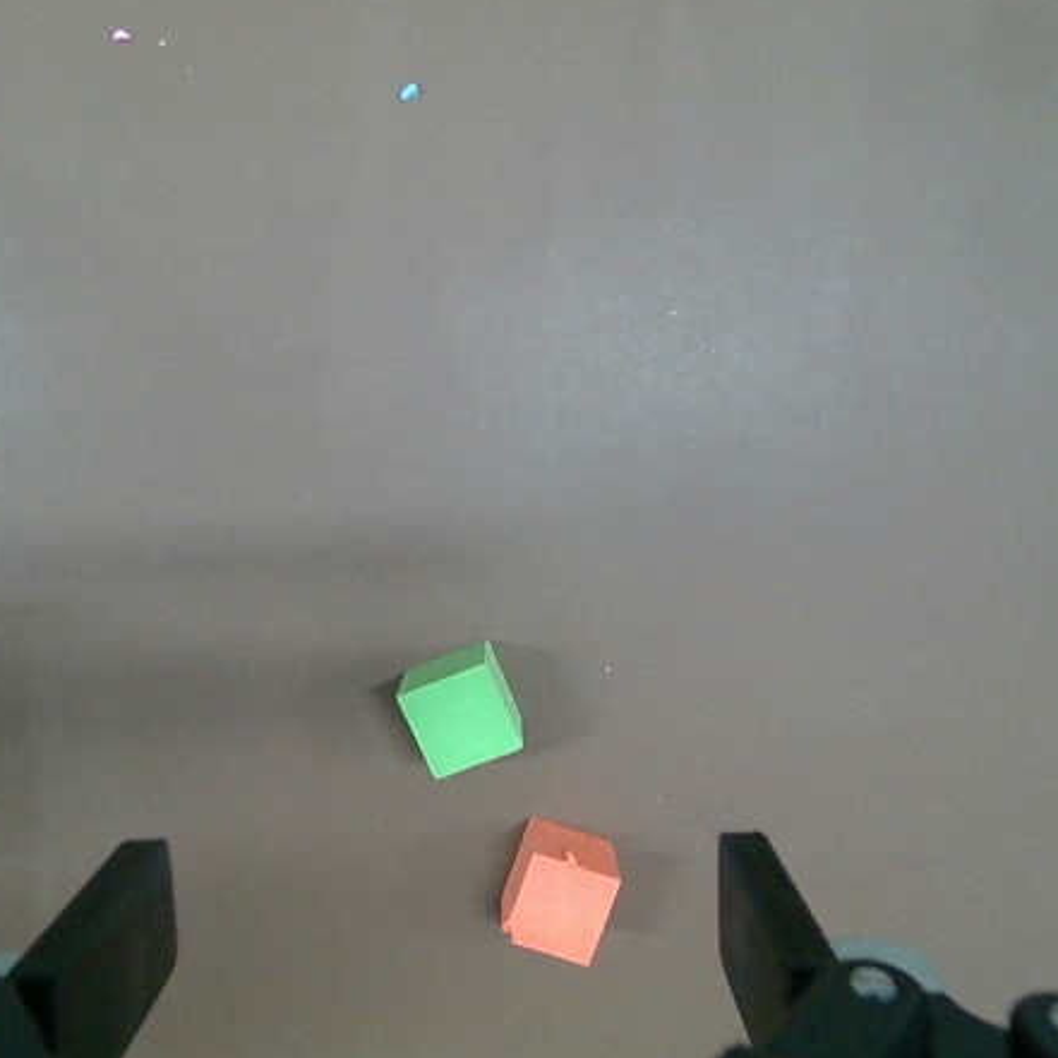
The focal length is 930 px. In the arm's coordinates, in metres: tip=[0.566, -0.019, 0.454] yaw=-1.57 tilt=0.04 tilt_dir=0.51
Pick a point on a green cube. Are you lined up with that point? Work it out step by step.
Green cube: at (459, 704)
Where the gripper would land: (501, 544)
Error right in the image ≈ -0.026 m
Error up in the image ≈ -0.092 m
Image right, in the arm's axes = (cos(yaw), sin(yaw)) = (cos(-1.57), sin(-1.57)) = (0.001, -1.000)
Image up, in the arm's axes = (-sin(yaw), cos(yaw)) = (1.000, 0.001)
Move = error right × image right + error up × image up = -0.026 × (0.001, -1.000) + (-0.092) × (1.000, 0.001) = (-0.092, 0.026) m
New position = tip + move = (0.566, -0.019) + (-0.092, 0.026) = (0.474, 0.007) m
Length of the move = √((-0.092)² + 0.026²) = 0.096 m
Lined up (within 0.02 m)? 0.096 ≥ 0.02, so no
